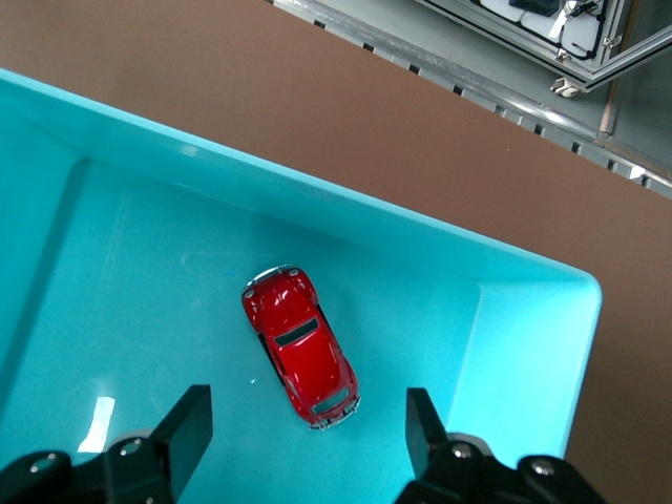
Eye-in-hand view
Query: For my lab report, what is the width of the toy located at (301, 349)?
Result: 1.7 inches
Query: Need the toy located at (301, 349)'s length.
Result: 4.4 inches
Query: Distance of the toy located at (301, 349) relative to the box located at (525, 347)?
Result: 5.6 inches
